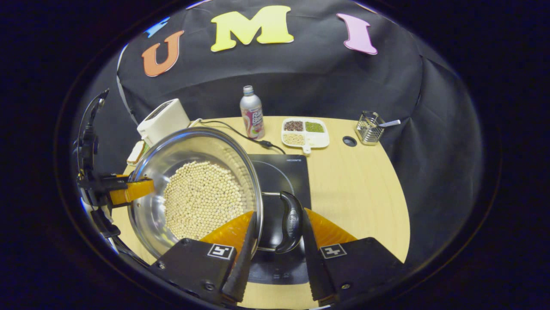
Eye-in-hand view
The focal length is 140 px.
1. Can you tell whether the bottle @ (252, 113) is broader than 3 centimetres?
Yes
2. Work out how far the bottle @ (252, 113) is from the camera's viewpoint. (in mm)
374
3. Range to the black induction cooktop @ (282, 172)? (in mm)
312
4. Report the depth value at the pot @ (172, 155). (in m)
0.208
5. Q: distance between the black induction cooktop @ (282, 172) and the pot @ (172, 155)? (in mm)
238
